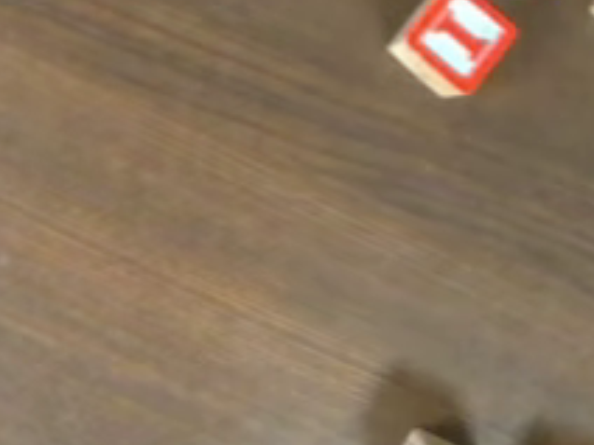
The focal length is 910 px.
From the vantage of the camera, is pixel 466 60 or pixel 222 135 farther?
pixel 222 135

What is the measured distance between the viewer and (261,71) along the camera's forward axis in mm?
340

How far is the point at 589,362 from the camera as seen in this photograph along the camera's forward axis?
360 millimetres

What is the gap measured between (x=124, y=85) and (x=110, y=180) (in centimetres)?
3.6

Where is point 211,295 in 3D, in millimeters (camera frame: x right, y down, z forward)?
(-32, 27, 348)

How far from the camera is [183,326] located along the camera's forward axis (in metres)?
0.348

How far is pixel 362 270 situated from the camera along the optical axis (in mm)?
351

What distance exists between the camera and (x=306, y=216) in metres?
0.347

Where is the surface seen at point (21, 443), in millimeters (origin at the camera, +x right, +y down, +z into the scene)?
(-104, 83, 348)

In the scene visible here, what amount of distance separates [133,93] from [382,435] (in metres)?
0.162

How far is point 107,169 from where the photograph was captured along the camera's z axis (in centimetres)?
34.0

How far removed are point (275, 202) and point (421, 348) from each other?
0.079m

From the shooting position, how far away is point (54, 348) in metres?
0.346

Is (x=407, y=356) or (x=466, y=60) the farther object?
(x=407, y=356)

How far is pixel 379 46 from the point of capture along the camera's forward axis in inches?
13.49

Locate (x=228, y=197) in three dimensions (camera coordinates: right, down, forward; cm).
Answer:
(-2.6, -1.0, 34.4)

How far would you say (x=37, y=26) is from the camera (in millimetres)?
333

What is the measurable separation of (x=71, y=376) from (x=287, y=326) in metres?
0.083

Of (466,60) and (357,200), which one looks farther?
(357,200)

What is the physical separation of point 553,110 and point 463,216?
54 millimetres
